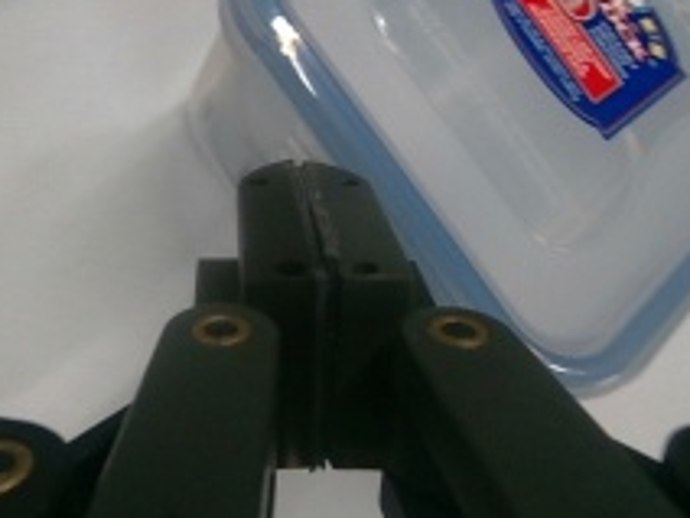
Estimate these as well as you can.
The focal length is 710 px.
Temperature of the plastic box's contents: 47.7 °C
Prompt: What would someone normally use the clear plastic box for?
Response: Storing food or small items.

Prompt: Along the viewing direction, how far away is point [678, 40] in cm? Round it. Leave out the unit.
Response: 14

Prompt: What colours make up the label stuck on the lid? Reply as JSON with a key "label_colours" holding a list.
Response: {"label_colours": ["blue", "red", "white"]}

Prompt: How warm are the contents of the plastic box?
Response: The contents of the plastic box are at 47.7 °C.

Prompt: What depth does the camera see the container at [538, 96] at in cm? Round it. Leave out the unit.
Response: 12

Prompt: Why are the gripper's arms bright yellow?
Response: They're black, not yellow.

